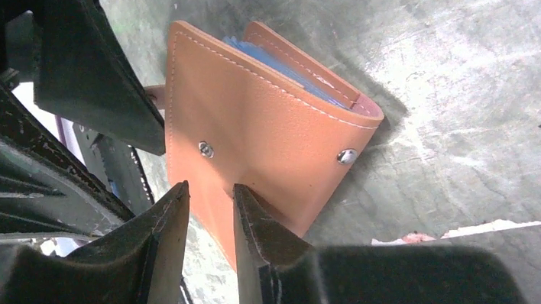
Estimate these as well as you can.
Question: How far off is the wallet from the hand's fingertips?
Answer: about 40mm

